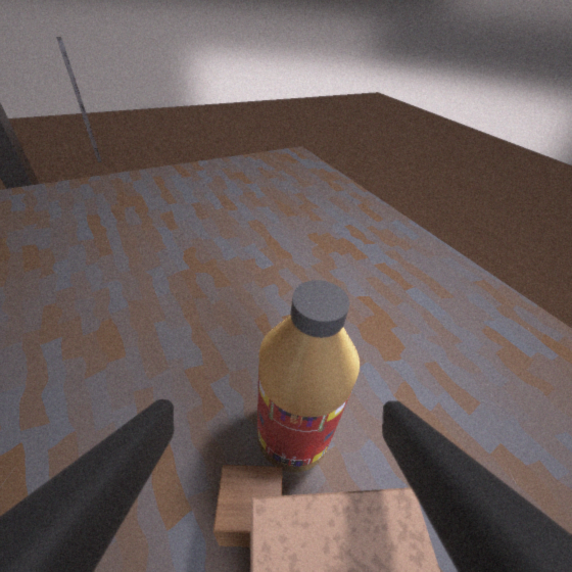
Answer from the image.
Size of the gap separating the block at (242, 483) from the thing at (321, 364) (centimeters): 1.3 cm
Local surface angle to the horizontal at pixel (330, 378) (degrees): 61°
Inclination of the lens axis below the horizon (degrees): 43°
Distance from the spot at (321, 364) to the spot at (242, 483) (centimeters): 10.2 cm
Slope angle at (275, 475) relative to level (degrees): 0°
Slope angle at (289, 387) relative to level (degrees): 61°
